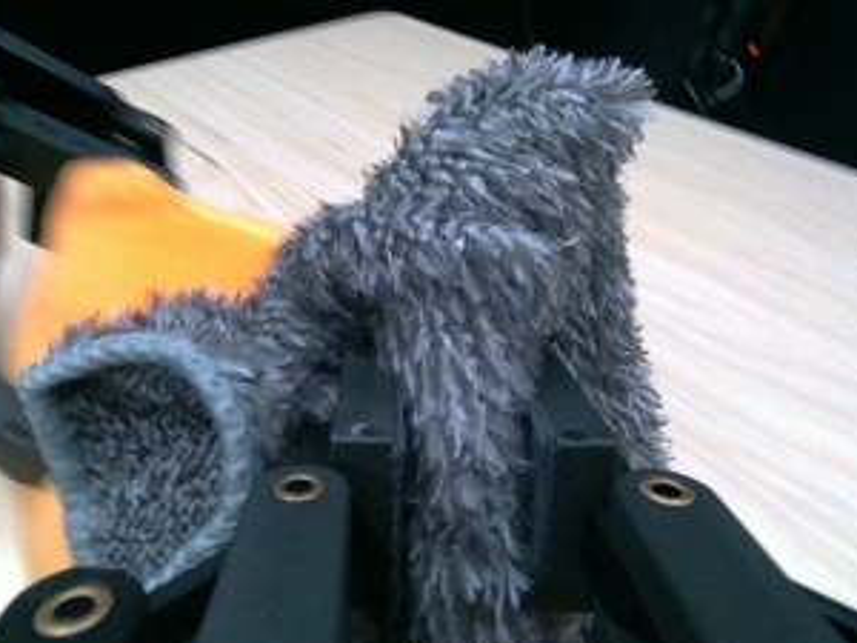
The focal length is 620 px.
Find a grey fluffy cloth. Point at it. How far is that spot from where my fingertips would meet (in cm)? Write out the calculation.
Where the fingertips would meet: at (433, 378), depth: about 11.2 cm
Grey fluffy cloth: at (464, 270), depth: about 8.1 cm
Forward = object depth - fingertip depth = 8.1 - 11.2 = -3.1 cm
Right of the fingertips: about 0.1 cm
Down from the fingertips: about -1.6 cm
Distance = sqrt(forward^2 + right^2 + down^2) = sqrt((-3.1)^2 + 0.1^2 + (-1.6)^2) = 3.5 cm
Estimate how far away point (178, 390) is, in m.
0.10
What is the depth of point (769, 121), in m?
1.64
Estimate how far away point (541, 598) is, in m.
0.08
